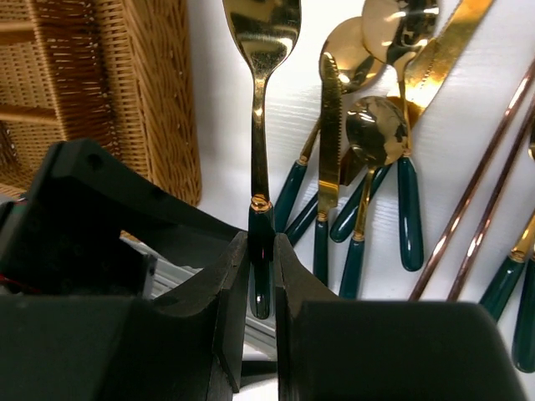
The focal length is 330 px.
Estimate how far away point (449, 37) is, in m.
0.178
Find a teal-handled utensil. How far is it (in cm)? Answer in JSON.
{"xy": [357, 66], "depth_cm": 20.4}
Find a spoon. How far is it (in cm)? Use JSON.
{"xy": [376, 127], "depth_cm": 18.6}
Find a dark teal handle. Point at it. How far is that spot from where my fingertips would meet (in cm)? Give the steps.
Where the fingertips would meet: at (262, 240), depth ≈ 14.9 cm
Dark teal handle: at (411, 238), depth ≈ 21.9 cm
Ahead = object depth - fingertip depth = 21.9 - 14.9 = 7.0 cm
Right of the fingertips ≈ 9.7 cm
Down from the fingertips ≈ 0.8 cm
Total distance = sqrt(ahead^2 + right^2 + down^2) = sqrt(7.0^2 + 9.7^2 + 0.8^2) = 12.0 cm
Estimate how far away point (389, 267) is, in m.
0.246
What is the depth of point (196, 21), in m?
0.261
